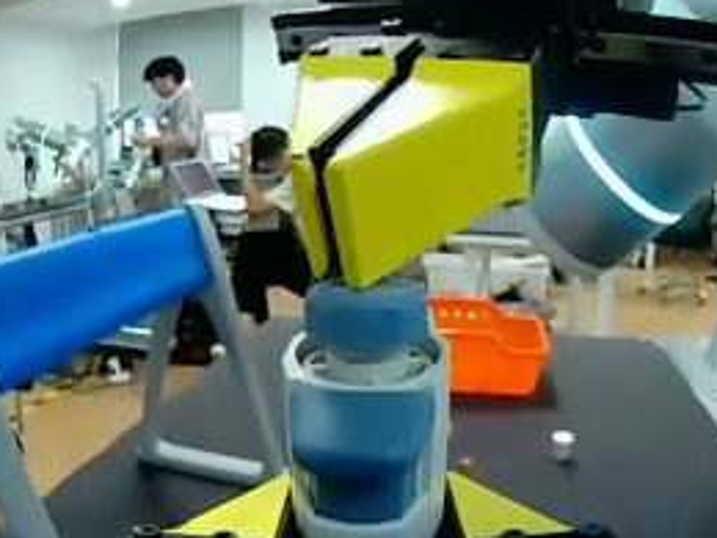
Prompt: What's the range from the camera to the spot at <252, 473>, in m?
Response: About 0.537m

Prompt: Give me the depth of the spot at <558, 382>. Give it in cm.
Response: About 77.0cm

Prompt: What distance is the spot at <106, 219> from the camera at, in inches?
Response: About 116.0in

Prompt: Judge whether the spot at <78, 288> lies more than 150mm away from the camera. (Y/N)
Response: Y

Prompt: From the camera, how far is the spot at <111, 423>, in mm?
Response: About 2175mm

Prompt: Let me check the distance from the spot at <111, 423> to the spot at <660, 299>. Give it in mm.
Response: About 3652mm

